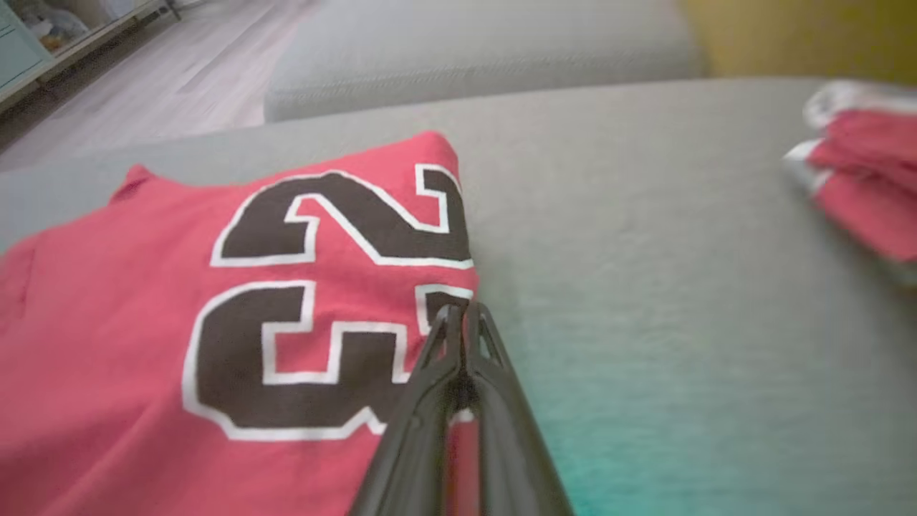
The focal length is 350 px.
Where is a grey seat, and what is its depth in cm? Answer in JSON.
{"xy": [380, 52], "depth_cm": 40.3}
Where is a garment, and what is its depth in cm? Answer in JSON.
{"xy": [218, 310], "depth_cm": 8.8}
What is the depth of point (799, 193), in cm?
15.9
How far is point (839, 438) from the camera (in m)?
0.10
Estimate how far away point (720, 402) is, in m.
0.11
